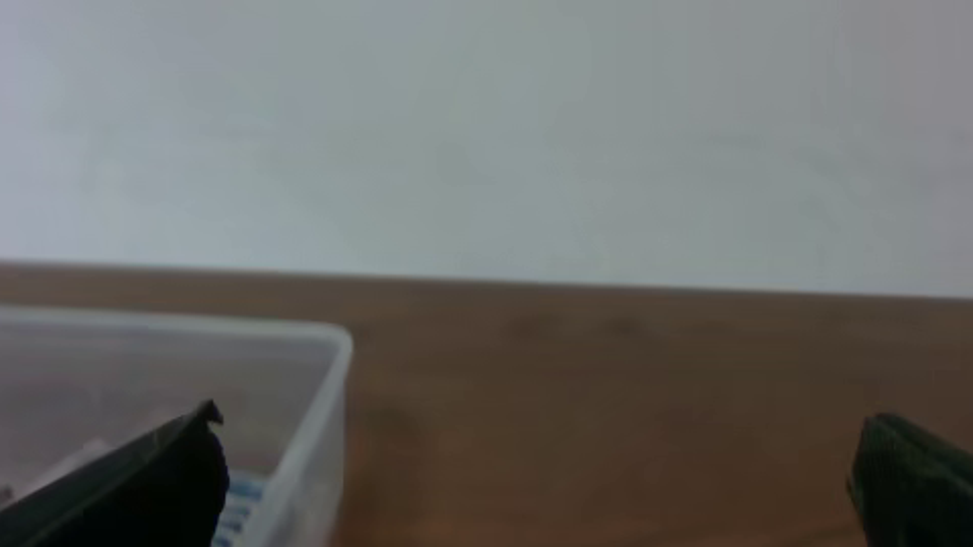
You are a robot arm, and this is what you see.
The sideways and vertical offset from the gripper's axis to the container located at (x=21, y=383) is 27.9 cm left and 15.3 cm down.
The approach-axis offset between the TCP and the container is 21.3 cm.
